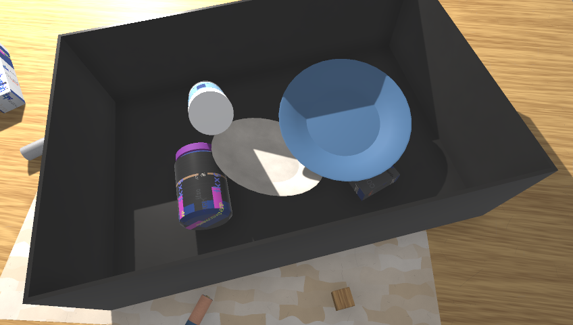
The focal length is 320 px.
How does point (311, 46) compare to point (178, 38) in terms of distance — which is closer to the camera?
point (178, 38)

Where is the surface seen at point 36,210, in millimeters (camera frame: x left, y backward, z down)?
(289, -367, 56)

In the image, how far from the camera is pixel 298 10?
0.561 metres

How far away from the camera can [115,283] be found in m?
0.338

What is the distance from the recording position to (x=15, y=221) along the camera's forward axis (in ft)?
1.780

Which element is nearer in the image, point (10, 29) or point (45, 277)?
point (45, 277)

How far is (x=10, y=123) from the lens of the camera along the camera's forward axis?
0.638 m

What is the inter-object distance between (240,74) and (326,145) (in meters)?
0.257

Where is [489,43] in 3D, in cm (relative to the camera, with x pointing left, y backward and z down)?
(-44.2, -69.0, -25.8)

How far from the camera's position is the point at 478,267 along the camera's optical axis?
0.483 meters

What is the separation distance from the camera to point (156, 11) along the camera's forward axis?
777mm

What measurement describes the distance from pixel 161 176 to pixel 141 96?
0.195m

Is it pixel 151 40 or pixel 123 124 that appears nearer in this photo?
pixel 151 40

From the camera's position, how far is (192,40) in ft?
1.848

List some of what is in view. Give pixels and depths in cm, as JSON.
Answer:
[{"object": "block", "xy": [342, 298], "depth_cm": 44.6}, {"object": "bottle", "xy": [209, 108], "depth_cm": 42.7}, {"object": "plate", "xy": [344, 120], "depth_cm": 55.4}]

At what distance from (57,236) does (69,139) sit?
0.486ft

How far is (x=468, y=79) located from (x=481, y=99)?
38mm

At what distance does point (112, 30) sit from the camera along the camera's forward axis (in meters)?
0.511
